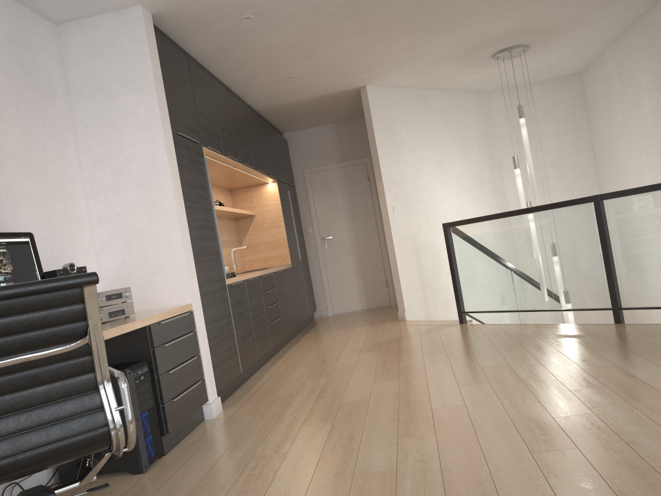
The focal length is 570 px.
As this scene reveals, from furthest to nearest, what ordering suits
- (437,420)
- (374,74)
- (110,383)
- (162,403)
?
1. (374,74)
2. (162,403)
3. (437,420)
4. (110,383)

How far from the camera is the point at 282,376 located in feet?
15.0

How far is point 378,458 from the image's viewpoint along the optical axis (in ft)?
8.23

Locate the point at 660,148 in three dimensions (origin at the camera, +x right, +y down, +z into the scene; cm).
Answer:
(334, -101, 580)

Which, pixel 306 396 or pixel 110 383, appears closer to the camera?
pixel 110 383

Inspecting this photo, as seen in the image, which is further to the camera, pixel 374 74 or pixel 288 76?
pixel 374 74

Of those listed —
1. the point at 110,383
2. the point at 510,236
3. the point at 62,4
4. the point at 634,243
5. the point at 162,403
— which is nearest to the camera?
the point at 110,383

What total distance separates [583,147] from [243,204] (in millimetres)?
4615

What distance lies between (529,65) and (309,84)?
9.05 ft

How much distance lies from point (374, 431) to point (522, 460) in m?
0.84

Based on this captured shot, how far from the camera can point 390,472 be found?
2335 mm

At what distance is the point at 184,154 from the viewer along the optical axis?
13.2 ft

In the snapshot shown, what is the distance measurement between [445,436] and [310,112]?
5349 millimetres

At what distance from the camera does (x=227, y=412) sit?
148 inches

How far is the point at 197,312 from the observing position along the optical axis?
3.74 metres

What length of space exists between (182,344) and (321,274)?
15.9 ft

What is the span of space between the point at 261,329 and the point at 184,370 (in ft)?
5.96

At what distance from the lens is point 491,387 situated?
3290mm

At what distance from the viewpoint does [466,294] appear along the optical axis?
18.2ft

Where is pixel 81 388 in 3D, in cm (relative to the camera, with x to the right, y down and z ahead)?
(-77, 43, 177)

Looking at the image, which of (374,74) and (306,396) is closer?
(306,396)

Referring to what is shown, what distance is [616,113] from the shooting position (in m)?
6.76

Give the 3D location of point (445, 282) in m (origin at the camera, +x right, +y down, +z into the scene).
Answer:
(1.40, 0.42, 6.93)
